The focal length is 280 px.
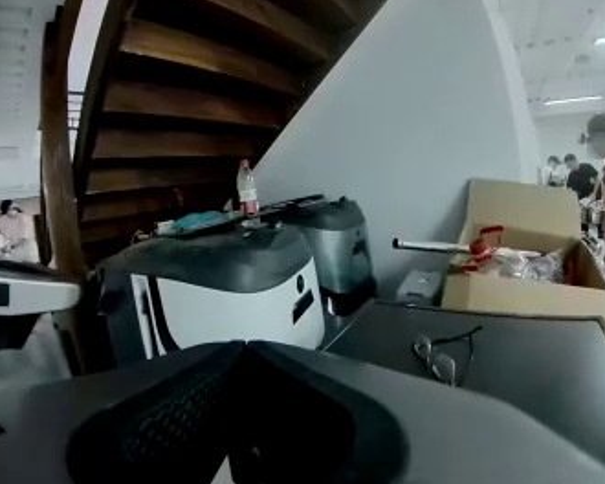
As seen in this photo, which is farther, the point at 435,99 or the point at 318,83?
the point at 318,83

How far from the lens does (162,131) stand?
1.298m

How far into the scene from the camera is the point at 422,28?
1245 mm

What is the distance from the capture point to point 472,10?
110.8cm

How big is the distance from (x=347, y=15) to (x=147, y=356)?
1802mm

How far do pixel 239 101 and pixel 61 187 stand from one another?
1.118 meters

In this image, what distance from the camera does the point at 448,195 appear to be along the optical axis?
58.26 inches

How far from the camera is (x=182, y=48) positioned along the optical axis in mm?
897

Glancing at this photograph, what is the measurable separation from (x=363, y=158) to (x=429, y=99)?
505 mm

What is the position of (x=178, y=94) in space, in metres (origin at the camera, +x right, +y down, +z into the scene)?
(-0.594, -0.722, 1.139)

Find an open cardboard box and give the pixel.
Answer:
[532,261]

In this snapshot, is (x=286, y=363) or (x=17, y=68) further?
(x=17, y=68)

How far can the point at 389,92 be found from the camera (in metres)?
1.446

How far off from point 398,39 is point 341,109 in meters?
0.532

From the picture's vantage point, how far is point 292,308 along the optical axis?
2.495 feet

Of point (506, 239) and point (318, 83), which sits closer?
point (506, 239)

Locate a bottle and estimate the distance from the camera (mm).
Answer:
(248, 186), 912 mm

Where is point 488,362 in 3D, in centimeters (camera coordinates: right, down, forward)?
(35.0, 22.8, 47.4)

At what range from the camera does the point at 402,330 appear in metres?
0.637
